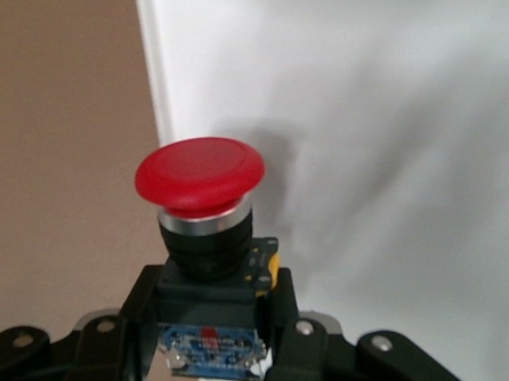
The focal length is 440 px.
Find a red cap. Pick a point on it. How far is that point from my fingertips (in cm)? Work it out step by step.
Where the fingertips would meet: at (219, 293), depth ≈ 16.4 cm
Red cap: at (195, 177), depth ≈ 12.5 cm
Ahead = object depth − fingertip depth = 12.5 − 16.4 = -3.9 cm
Right of the fingertips ≈ -0.4 cm
Down from the fingertips ≈ -4.7 cm
Straight-line distance = √(ahead² + right² + down²) = √((-3.9)² + (-0.4)² + (-4.7)²) = 6.1 cm
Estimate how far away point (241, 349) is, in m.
0.140
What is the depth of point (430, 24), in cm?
19.2
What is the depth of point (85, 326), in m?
0.117
